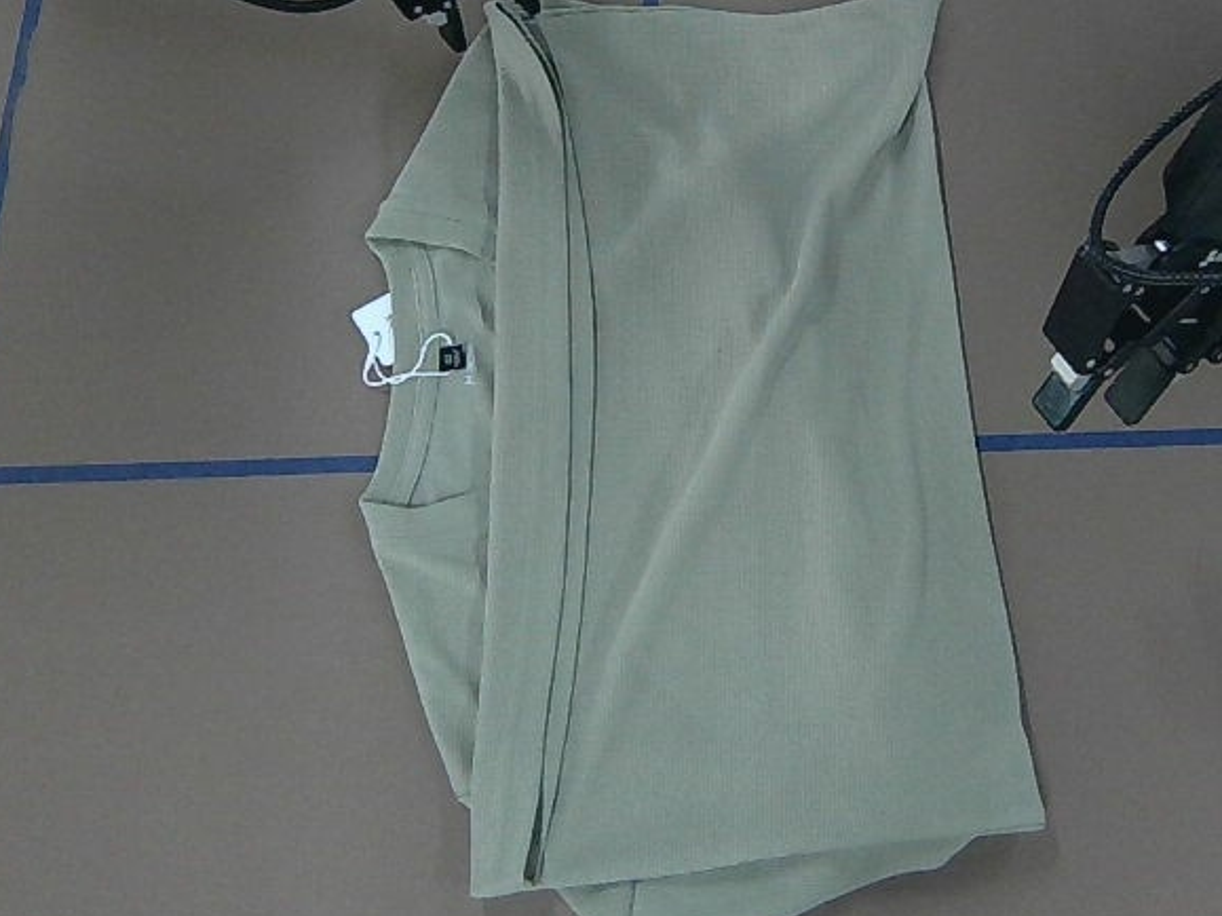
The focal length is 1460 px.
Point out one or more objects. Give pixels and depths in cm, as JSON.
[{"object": "olive green long-sleeve shirt", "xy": [680, 503], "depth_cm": 80.8}, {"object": "white shirt neck tag", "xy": [374, 323], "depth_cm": 85.4}]
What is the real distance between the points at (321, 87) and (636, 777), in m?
0.465
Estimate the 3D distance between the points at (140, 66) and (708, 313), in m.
0.398
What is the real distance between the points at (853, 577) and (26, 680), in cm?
44.2
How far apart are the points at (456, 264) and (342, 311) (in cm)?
7.2
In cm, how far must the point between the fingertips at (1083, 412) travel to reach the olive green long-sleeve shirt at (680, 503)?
23.2
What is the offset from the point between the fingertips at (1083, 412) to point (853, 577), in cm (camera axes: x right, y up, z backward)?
-10.7, -9.9, -8.6
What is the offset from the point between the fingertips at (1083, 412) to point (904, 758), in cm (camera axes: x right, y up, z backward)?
-8.5, -17.8, -2.5
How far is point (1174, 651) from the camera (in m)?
0.804
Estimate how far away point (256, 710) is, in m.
0.769
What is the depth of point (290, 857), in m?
0.739
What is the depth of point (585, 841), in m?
0.747
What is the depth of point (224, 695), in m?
0.773
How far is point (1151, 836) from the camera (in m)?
0.758
